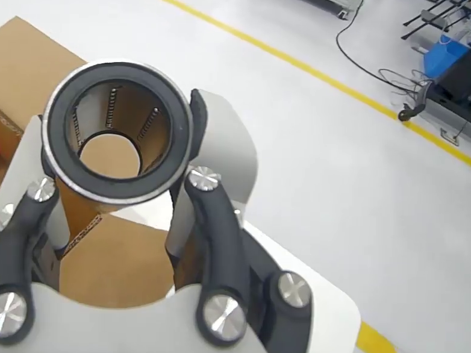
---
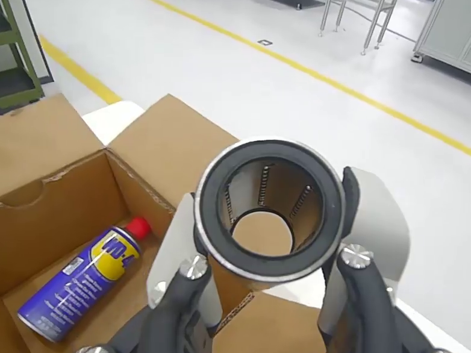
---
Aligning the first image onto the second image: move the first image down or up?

down

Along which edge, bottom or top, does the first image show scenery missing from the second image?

bottom

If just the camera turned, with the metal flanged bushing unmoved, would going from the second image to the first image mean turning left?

no

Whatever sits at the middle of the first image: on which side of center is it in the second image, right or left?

right

